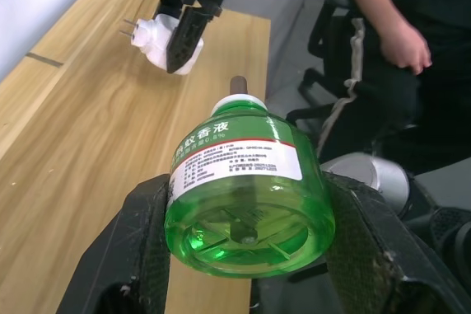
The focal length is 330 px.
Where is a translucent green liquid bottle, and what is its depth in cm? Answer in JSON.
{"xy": [243, 198], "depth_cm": 7.0}
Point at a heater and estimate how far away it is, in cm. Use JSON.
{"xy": [160, 41], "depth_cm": 33.0}
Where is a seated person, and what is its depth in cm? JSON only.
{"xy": [391, 32], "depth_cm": 82.8}
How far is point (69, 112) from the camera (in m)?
0.343
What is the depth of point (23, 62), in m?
0.369
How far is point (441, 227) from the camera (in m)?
0.279
